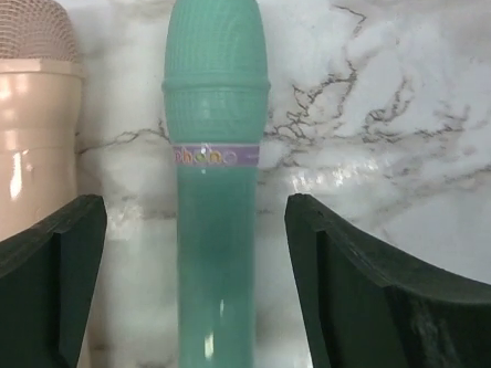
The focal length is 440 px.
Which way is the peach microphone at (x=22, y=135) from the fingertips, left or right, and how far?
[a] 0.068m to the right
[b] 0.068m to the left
b
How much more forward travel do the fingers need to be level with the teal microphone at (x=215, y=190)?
0.015m
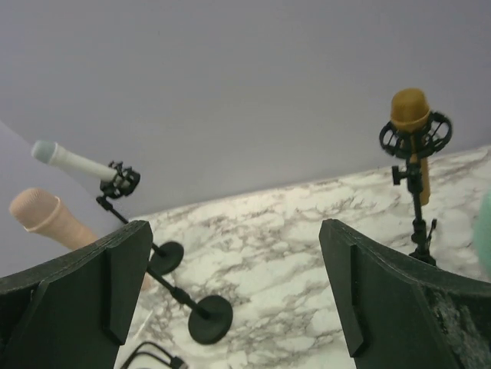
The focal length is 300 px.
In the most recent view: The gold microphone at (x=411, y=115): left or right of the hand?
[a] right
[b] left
a
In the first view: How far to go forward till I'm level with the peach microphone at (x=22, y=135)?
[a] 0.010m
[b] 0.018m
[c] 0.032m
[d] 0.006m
c
